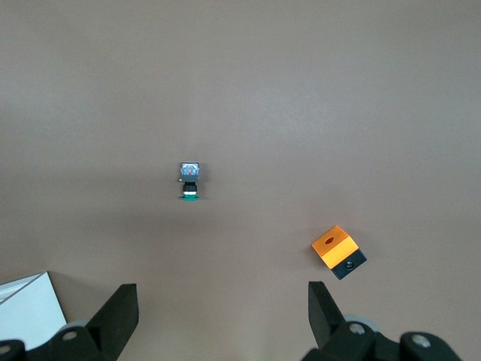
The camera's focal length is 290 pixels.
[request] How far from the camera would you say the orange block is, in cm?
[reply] 58.0 cm
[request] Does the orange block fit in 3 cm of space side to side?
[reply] no
